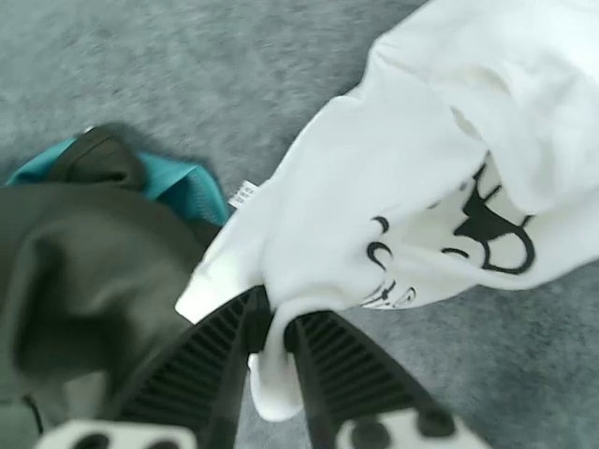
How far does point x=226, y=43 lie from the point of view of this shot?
0.233 m

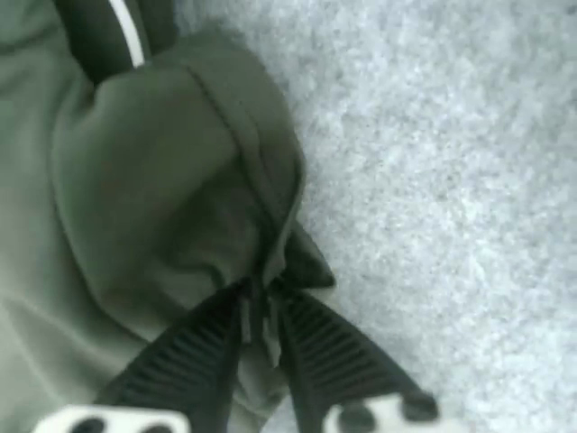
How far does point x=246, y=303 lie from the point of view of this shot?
0.117 m

